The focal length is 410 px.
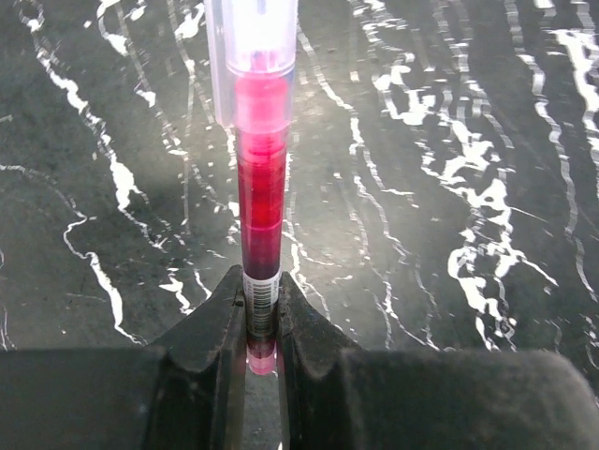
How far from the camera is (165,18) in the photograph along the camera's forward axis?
0.23 m

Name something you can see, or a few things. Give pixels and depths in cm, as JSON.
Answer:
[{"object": "pen", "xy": [262, 187], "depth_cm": 8.0}]

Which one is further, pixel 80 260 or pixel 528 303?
pixel 528 303

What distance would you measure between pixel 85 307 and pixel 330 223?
0.16 meters

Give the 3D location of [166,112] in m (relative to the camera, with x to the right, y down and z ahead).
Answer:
(-0.079, -0.067, 0.235)

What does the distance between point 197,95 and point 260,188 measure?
18.2 centimetres

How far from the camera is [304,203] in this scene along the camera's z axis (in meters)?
0.26

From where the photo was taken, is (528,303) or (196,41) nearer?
(196,41)

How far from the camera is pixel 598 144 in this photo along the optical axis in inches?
12.18

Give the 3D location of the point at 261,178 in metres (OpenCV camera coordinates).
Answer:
(-0.007, -0.009, 0.078)

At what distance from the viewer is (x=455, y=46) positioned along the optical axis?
0.899 ft

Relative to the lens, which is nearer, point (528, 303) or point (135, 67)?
point (135, 67)

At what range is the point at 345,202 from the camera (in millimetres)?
269

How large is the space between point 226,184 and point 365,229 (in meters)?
0.10

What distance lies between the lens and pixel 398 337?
0.953 feet

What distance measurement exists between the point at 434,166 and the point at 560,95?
106mm

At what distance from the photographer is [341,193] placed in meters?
0.27

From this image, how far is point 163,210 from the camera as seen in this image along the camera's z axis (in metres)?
0.24
